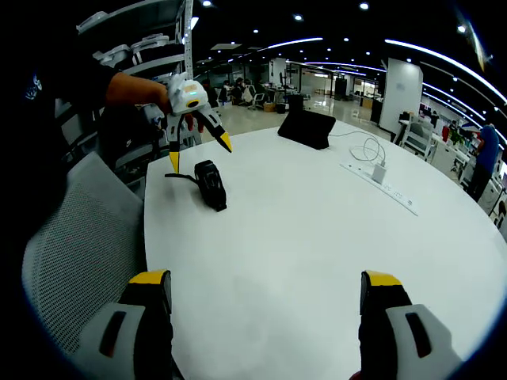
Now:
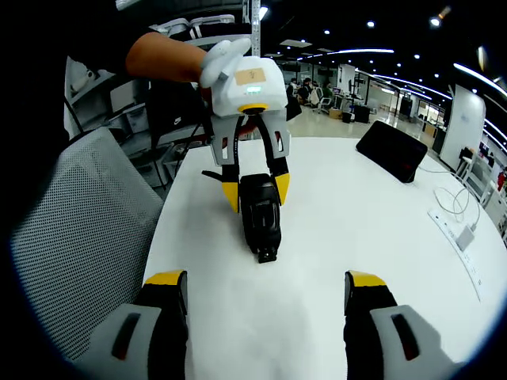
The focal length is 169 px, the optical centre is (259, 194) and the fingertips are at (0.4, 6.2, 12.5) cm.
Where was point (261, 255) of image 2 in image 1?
[216, 206]
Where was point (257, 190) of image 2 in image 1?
[205, 167]
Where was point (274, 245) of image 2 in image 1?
[223, 197]
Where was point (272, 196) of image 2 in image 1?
[214, 169]
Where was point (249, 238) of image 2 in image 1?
[206, 198]
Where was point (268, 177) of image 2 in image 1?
[210, 161]
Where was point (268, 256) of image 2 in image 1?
[221, 206]
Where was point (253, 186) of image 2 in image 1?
[202, 166]
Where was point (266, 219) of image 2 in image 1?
[214, 181]
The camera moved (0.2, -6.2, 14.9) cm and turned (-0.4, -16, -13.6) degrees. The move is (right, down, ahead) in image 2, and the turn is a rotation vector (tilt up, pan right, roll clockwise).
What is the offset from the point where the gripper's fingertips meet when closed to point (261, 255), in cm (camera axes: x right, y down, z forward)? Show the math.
Match in image 1: (216, 206)
Lens distortion: small
Corrected for the turn = (216, 206) rotated by (0.4, 16, 13.6) degrees = (262, 200)
Parallax in y = 200 - 255 = -55 px
Pixels from centre = 200 - 194 = 6 px
Depth = (focal length × move down - pixels from centre × move ahead) / parallax = (169 × (-6.2) - 6 × 14.9) / (-55) = (-1047.8 - 89.4) / (-55) = -1137.2 / (-55) = 20.7 cm
Right of the camera ≈ 0.2 cm
Down from the camera ≈ 7.8 cm
From the fingertips = (right, down, depth) - fingertips = (0.2, 7.8, 20.7) - (0.4, 6.2, 12.5) = (-0.2, 1.6, 8.2) cm
Would closing now pinch that exact spot? no
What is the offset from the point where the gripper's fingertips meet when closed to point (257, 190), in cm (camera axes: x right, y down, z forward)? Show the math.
Match in image 1: (205, 167)
Lens distortion: small
Corrected for the turn = (205, 167) rotated by (0.4, 16, 13.6) degrees = (261, 161)
Parallax in y = 161 - 190 = -29 px
Pixels from centre = 161 - 194 = -33 px
Depth = (focal length × move down - pixels from centre × move ahead) / parallax = (169 × (-6.2) - (-33) × 14.9) / (-29) = (-1047.8 - (-491.7)) / (-29) = -556.1 / (-29) = 19.2 cm
Right of the camera = (x - centre x) × depth / focal length = (257 - 259) × 19.2 / 169 = -0.2 cm
Down from the camera = (y - centre y) × depth / focal length = (190 - 194) × 19.2 / 169 = -0.5 cm
From the fingertips = (right, down, depth) - fingertips = (-0.2, -0.5, 19.2) - (0.4, 6.2, 12.5) = (-0.6, -6.7, 6.7) cm
Would closing now pinch that exact spot? no
